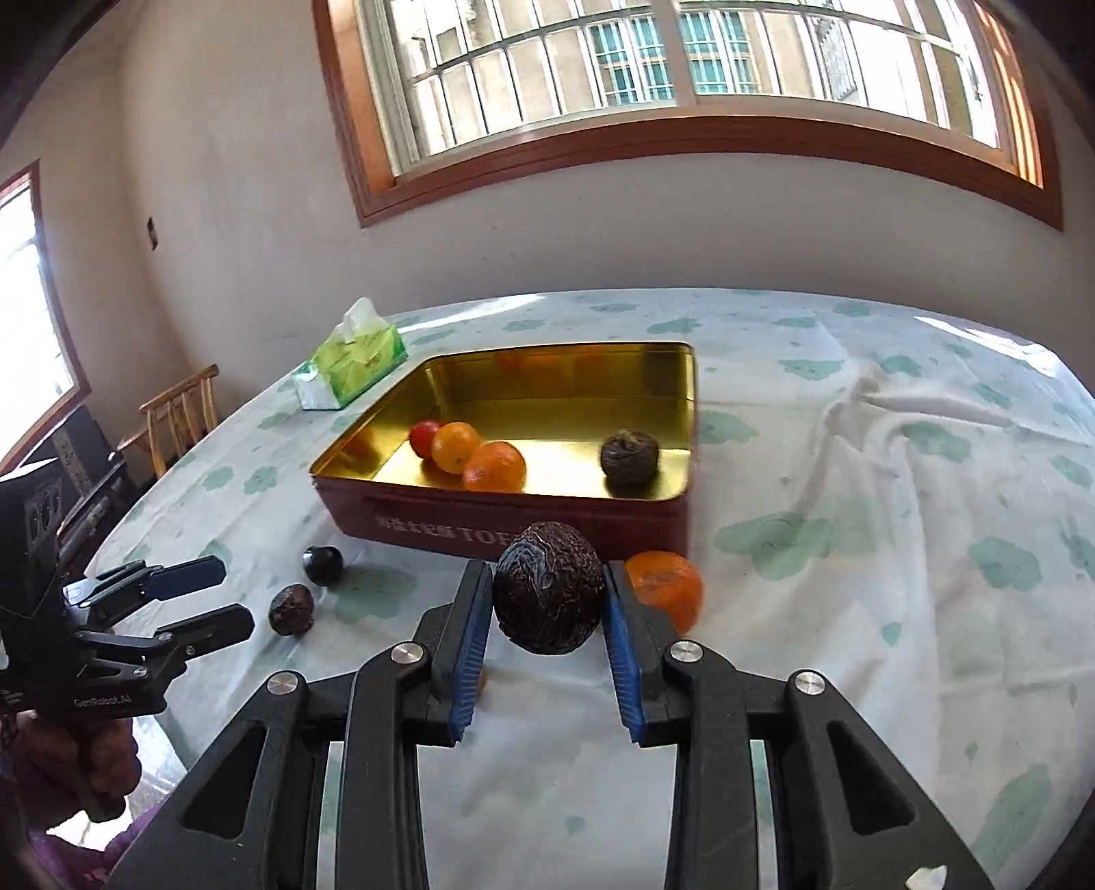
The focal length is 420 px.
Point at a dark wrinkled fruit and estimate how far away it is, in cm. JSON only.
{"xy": [549, 582], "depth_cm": 10.3}
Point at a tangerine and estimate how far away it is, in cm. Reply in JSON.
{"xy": [663, 579], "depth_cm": 16.0}
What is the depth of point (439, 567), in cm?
23.0
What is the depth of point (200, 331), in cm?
156.2
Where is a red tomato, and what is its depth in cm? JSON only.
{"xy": [423, 430], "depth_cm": 30.8}
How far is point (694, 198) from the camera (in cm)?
55.9
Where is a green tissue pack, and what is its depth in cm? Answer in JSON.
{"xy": [363, 350], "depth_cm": 47.1}
